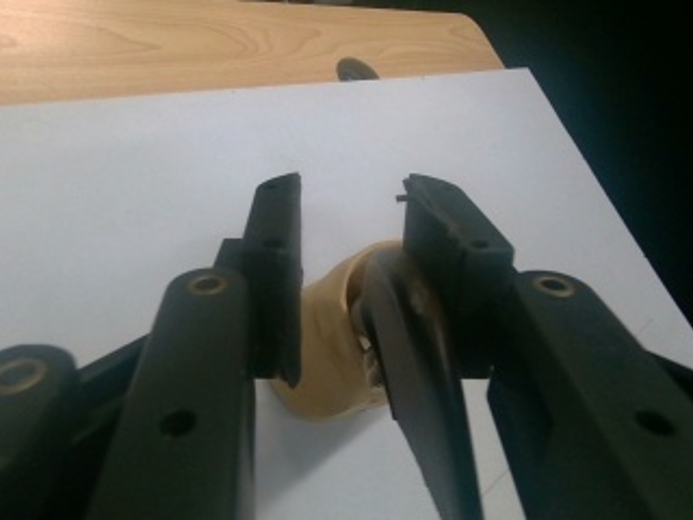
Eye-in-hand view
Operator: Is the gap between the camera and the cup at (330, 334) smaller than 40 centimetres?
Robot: Yes.
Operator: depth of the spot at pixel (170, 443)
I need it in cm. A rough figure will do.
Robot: About 5 centimetres.
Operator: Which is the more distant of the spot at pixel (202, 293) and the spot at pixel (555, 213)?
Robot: The spot at pixel (555, 213).
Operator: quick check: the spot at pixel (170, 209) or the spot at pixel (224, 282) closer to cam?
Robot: The spot at pixel (224, 282).
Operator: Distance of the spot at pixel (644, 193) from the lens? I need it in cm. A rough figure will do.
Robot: About 72 centimetres.
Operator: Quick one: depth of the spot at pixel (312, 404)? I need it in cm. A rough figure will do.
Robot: About 22 centimetres.
